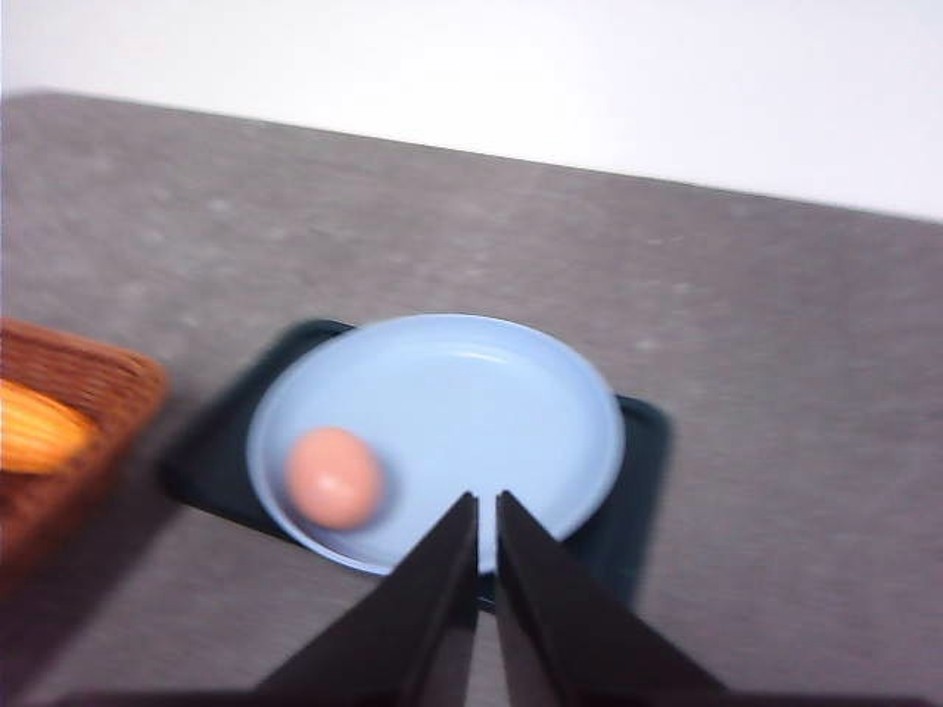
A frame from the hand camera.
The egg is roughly forty-six millimetres across.
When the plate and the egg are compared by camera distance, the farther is the plate.
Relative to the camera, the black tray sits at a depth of three hundred seventy-one millimetres.
